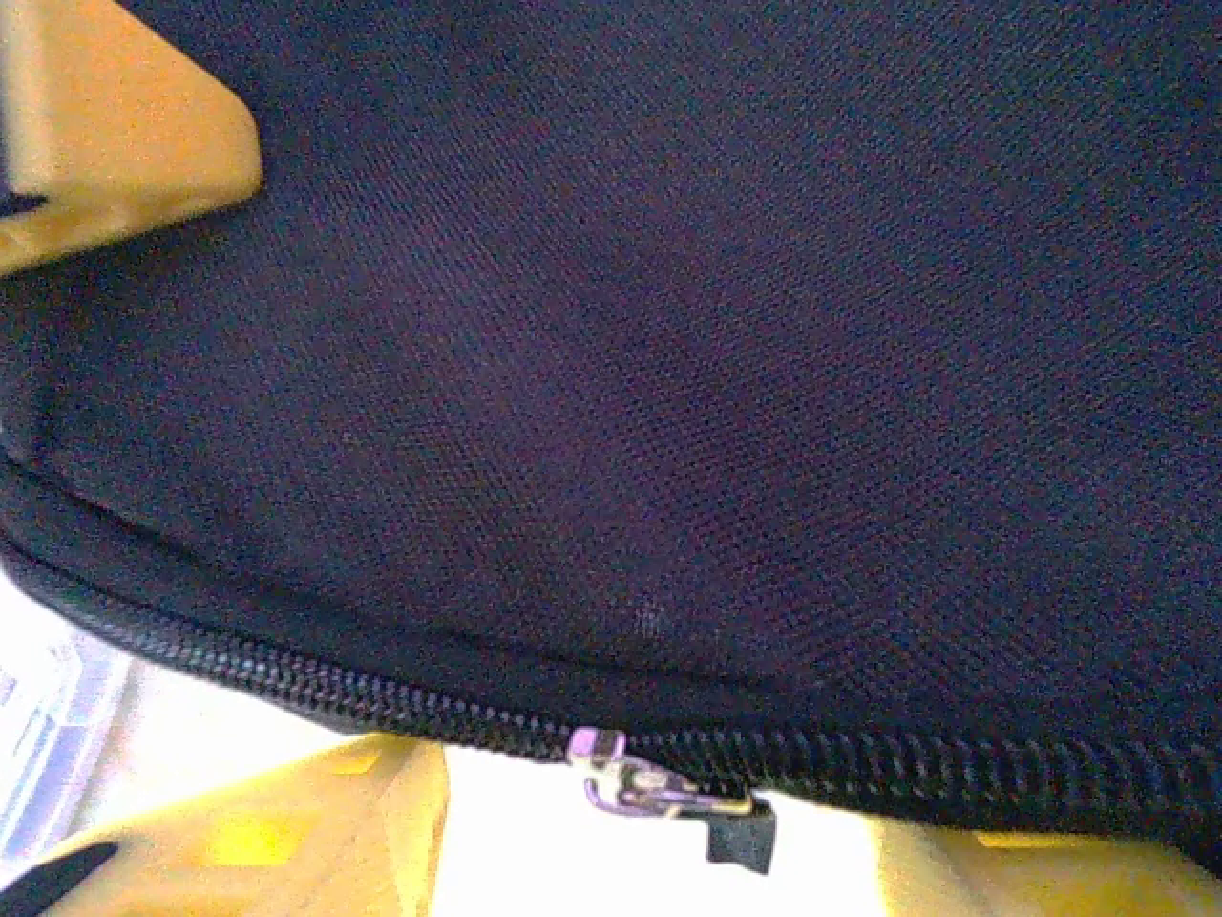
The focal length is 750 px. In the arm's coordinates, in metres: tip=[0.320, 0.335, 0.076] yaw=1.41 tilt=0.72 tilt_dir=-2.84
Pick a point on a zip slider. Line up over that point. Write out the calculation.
Zip slider: pixel (625, 784)
Going straight down, the gripper lands at: (630, 751)
Gap right in the picture ~ 0.004 m
Gap up in the picture ~ 0.000 m
Picture right, in the arm's axes = (cos(yaw), sin(yaw)) = (cos(1.41), sin(1.41)) = (0.160, 0.987)
Picture up, in the arm's axes = (-sin(yaw), cos(yaw)) = (-0.987, 0.160)
Move = gap right * picture right + gap up * picture up = 0.004 * (0.160, 0.987) + 0.000 * (-0.987, 0.160) = (0.001, 0.004) m
Goal = tip + move = (0.320, 0.335) + (0.001, 0.004) = (0.321, 0.339) m
Length of the move = sqrt(0.001**2 + 0.004**2) = 0.004 m
Lined up before moving (within 0.02 m)? 0.004 < 0.02, so yes
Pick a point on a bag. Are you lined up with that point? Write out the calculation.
Bag: pixel (711, 381)
Going straight down, the gripper lands at: (630, 751)
Gap right in the picture ~ 0.011 m
Gap up in the picture ~ 0.048 m
Picture right, in the arm's axes = (cos(yaw), sin(yaw)) = (cos(1.41), sin(1.41)) = (0.160, 0.987)
Picture up, in the arm's axes = (-sin(yaw), cos(yaw)) = (-0.987, 0.160)
Move = gap right * picture right + gap up * picture up = 0.011 * (0.160, 0.987) + 0.048 * (-0.987, 0.160) = (-0.046, 0.019) m
Goal = tip + move = (0.320, 0.335) + (-0.046, 0.019) = (0.274, 0.354) m
Length of the move = sqrt((-0.046)**2 + 0.019**2) = 0.050 m
Lined up (within 0.02 m)? 0.050 >= 0.02, so no
